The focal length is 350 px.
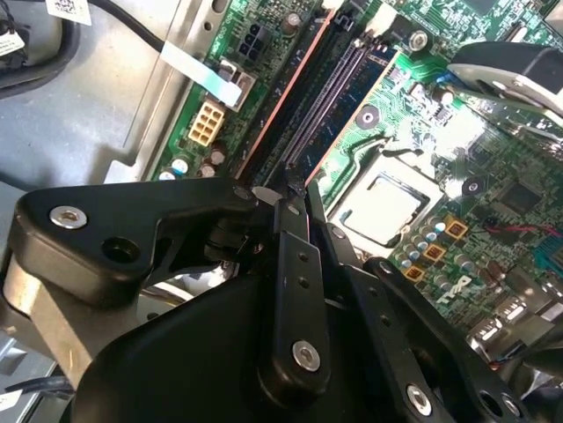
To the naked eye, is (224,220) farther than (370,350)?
Yes

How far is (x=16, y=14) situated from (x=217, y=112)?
101 millimetres

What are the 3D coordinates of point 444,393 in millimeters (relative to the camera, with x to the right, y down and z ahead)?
(40, 44, 83)

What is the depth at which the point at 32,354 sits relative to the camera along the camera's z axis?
0.554ft

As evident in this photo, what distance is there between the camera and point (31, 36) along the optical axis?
0.531ft

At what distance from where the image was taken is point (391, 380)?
66 mm

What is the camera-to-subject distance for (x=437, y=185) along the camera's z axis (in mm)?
188

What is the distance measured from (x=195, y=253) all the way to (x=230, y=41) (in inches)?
3.95

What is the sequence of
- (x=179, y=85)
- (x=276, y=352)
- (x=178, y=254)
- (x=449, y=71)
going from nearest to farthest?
1. (x=276, y=352)
2. (x=178, y=254)
3. (x=449, y=71)
4. (x=179, y=85)

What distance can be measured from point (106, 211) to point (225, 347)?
4.0 centimetres

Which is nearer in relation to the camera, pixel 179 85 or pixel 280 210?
pixel 280 210

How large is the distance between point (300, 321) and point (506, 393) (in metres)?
0.054

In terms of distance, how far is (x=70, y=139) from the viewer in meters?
0.188

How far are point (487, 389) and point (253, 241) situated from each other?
0.073m

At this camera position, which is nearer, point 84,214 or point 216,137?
point 84,214

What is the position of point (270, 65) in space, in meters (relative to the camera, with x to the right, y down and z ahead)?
(-0.004, -0.065, 0.156)

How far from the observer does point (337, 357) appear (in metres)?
0.077

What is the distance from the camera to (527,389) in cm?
17.9

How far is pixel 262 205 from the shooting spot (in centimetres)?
12.3

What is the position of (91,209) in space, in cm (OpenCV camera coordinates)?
(-4.1, 0.0, 7.5)

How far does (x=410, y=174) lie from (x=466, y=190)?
3.8 centimetres

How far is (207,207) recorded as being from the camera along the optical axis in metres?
0.098

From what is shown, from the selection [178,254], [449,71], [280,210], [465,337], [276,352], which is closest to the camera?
[276,352]
